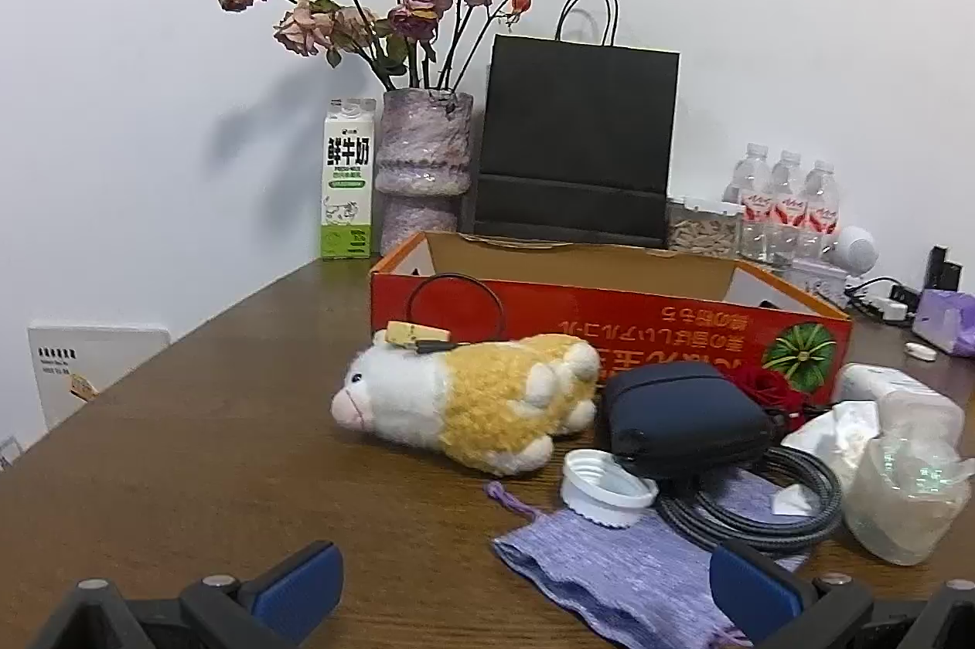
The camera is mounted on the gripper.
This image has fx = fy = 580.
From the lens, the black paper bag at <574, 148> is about 0.714 m away.
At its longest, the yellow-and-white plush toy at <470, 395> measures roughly 0.137 m.
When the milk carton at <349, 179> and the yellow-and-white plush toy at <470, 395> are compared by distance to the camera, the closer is the yellow-and-white plush toy.
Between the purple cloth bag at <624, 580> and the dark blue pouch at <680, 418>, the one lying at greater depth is the dark blue pouch.
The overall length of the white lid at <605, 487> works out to 0.041 m.
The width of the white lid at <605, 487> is 0.027 m.
